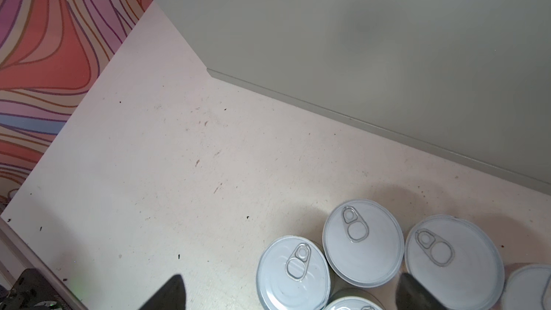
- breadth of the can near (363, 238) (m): 0.074
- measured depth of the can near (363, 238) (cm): 23.8
